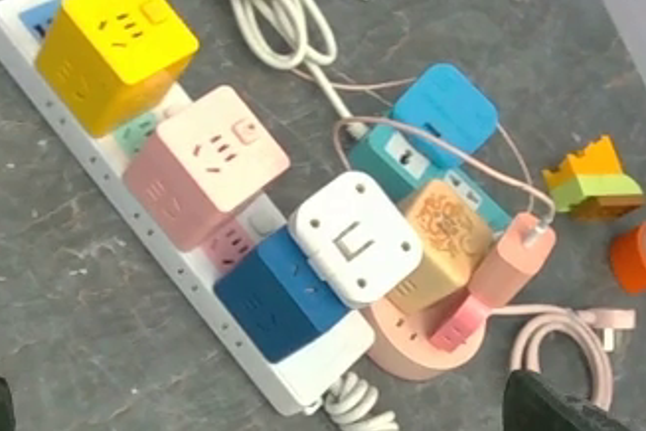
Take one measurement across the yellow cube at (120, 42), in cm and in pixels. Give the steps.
Real size ≈ 8.0 cm
Endpoints: (58, 93), (169, 4)
Size in the image = √((169 - 58)² + (93 - 4)²) = 142 px
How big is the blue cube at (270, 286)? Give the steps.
Real size ≈ 5.7 cm
Endpoints: (248, 256), (312, 341)
Size in the image = √((312 - 248)² + (341 - 256)²) = 106 px
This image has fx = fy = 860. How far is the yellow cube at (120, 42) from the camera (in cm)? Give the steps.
Distance = focal length · real size / size in the image = 860 · 8.0 / 142 = 48.5 cm
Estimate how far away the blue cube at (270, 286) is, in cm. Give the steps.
Distance = focal length · real size / size in the image = 860 · 5.7 / 106 = 46.2 cm
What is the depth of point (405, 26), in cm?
71.5
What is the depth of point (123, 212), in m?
0.512
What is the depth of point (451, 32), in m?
0.742
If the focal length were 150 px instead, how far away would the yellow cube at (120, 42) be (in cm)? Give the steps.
Distance = focal length · real size / size in the image = 150 · 8.0 / 142 = 8.5 cm
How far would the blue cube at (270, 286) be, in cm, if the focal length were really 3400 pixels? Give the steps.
Distance = focal length · real size / size in the image = 3400 · 5.7 / 106 = 182.8 cm
